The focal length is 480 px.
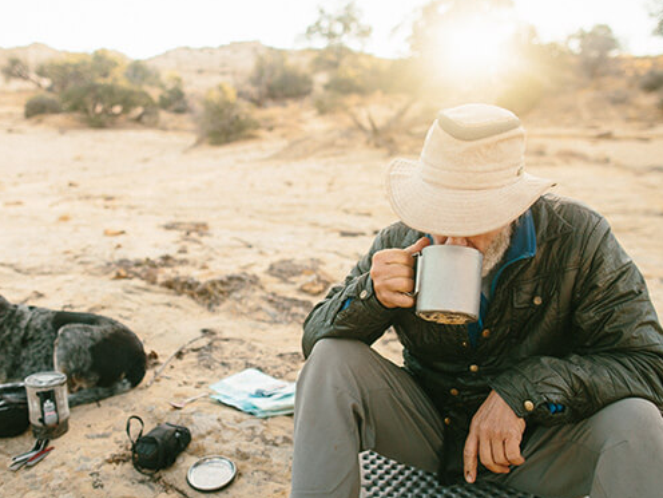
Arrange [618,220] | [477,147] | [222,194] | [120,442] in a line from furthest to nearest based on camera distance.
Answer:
[222,194] > [618,220] > [120,442] > [477,147]

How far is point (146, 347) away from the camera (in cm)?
345

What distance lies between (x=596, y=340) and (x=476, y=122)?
83 centimetres

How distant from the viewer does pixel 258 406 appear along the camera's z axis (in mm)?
2681

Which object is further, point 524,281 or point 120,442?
point 120,442

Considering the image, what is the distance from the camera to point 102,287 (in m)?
4.37

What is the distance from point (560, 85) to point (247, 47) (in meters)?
40.7

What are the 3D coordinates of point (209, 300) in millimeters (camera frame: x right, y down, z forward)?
(-1133, 474, 4300)

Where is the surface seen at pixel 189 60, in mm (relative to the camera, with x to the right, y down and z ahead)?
(-14640, -19131, 48446)

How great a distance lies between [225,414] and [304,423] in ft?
4.18

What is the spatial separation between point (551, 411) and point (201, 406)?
1.92 metres

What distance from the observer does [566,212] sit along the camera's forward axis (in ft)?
5.99

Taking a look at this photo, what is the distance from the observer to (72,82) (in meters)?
19.4

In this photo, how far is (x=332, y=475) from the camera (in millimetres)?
1454

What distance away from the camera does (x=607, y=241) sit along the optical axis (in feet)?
5.71

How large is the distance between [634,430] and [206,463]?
1731mm

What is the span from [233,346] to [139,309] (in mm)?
1063

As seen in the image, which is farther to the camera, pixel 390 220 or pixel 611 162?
pixel 611 162

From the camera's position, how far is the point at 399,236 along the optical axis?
6.71 ft

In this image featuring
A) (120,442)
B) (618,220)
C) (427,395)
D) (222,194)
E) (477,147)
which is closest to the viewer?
(477,147)

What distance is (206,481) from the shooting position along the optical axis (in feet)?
6.89

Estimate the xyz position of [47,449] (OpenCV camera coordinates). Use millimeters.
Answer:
(-1438, 1011, 2251)

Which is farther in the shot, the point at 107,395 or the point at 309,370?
the point at 107,395
